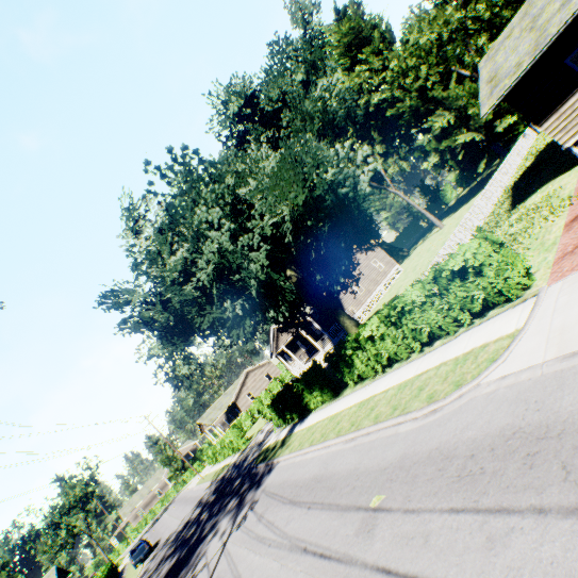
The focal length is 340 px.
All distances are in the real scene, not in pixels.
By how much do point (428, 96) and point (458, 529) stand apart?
1558 inches

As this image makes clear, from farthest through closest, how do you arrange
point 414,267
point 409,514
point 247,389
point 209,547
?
point 247,389 → point 414,267 → point 209,547 → point 409,514

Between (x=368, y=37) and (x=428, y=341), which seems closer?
(x=428, y=341)

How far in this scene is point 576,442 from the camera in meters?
4.81

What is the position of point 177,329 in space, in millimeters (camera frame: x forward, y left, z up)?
(16165, 5388, -1953)

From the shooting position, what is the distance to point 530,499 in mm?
4676

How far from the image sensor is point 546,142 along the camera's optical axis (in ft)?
89.4

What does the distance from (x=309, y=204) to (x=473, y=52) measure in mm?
36026

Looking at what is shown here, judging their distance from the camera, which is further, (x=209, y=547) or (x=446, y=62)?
(x=446, y=62)

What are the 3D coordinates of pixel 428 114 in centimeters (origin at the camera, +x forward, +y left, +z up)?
(3798, -1515, 1902)

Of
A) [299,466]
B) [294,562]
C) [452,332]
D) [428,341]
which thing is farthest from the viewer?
[299,466]

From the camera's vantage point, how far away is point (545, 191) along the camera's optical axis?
1648cm

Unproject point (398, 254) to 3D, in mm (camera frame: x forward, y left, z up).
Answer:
(55911, -17691, 5476)

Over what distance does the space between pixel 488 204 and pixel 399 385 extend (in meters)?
18.2

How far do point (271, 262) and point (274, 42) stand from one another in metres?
56.1

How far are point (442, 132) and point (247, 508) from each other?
40.1m

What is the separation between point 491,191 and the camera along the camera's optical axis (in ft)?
83.3

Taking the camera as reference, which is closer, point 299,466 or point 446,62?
point 299,466

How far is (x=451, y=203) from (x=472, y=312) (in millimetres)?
57175

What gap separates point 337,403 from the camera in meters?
17.0

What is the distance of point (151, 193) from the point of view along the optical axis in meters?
14.2

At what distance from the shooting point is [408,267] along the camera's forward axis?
39.7 meters

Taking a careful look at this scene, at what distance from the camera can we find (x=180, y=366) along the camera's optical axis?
50.8 ft
